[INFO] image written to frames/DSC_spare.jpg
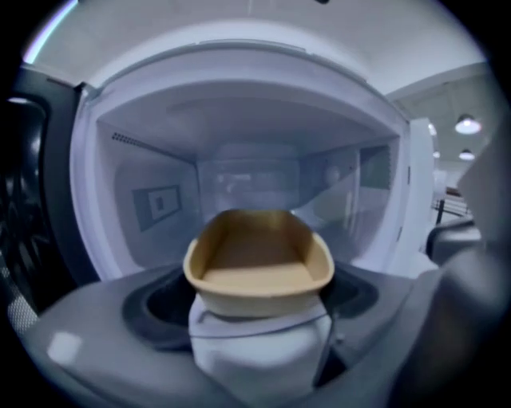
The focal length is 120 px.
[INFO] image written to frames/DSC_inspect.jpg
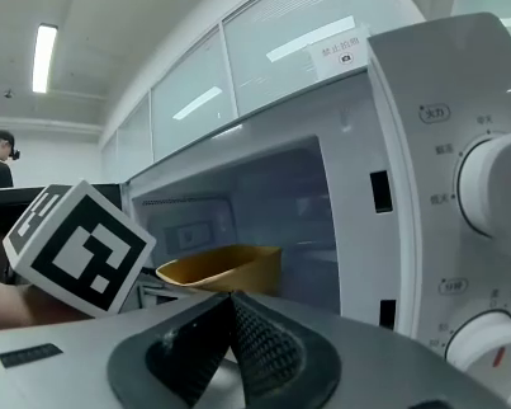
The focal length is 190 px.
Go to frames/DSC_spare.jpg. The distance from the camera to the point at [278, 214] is 6.3 inches.
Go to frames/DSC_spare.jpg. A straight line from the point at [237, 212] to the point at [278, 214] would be 2.2 inches long.
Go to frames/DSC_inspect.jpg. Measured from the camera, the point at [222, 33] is 43.1 inches away.
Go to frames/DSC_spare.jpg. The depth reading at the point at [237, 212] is 6.5 inches.
